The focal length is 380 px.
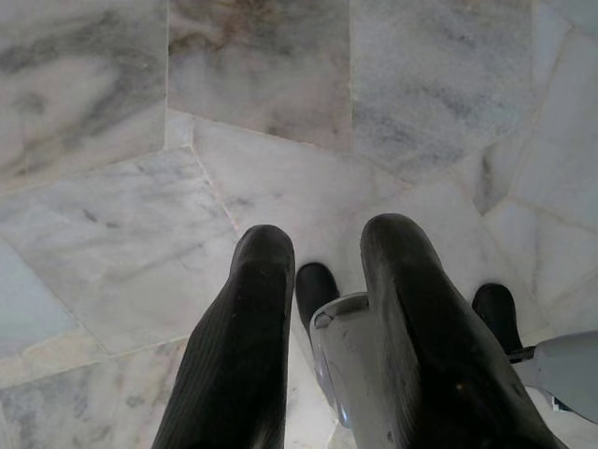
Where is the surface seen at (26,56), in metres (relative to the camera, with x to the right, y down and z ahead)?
(-0.479, -0.291, 0.651)

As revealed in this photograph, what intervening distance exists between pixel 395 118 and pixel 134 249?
1.652ft

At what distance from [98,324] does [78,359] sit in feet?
0.235

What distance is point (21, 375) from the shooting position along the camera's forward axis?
25.67 inches

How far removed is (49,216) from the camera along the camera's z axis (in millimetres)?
650

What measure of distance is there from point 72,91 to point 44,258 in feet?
0.964

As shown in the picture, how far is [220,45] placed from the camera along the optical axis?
64.7 cm

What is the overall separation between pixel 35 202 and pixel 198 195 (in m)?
0.284

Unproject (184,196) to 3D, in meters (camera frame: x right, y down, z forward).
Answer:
(-0.203, -0.048, 0.647)

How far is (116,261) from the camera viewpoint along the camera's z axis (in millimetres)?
649

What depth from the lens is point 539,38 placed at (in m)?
0.659

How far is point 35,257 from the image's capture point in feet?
2.136

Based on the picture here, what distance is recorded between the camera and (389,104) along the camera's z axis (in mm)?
650

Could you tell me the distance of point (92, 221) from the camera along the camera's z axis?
0.649 metres

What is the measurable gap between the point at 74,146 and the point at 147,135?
0.129 m

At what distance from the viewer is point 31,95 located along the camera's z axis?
0.650 metres

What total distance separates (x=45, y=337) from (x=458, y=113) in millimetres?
814

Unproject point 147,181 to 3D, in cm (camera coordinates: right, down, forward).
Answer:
(-26.8, -7.5, 64.8)
